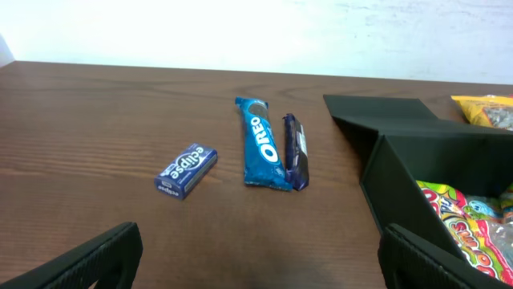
Question: Am I, at my fingertips, closer than 8.6 cm to the blue Oreo packet located at (264, 172)?
Answer: No.

Question: Moving forward 41 cm along where it's aimed, does the hand stay short of the small blue Eclipse gum packet located at (179, 177)?
Answer: No.

Question: How far do the fingertips need to slide left or right to match up with the small blue Eclipse gum packet located at (179, 177) in cm? Count left as positive.
Answer: 9.0

